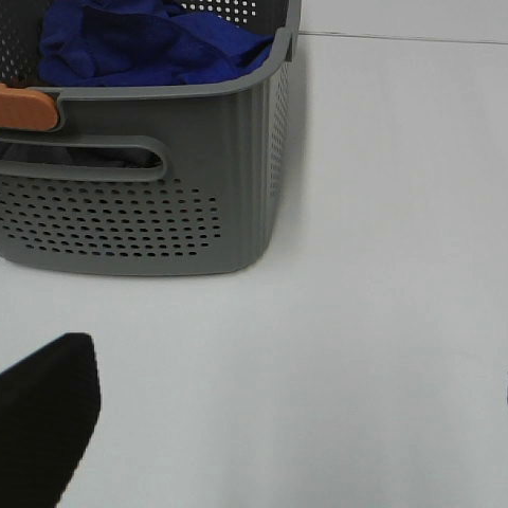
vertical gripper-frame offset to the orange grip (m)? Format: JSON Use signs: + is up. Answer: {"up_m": 0.033}
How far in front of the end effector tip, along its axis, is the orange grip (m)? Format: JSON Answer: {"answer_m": 0.187}
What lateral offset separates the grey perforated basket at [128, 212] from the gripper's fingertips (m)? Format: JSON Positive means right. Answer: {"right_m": -0.118}
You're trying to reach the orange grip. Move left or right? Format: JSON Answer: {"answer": "left"}
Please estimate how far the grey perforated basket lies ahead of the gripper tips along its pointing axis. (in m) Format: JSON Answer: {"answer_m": 0.241}
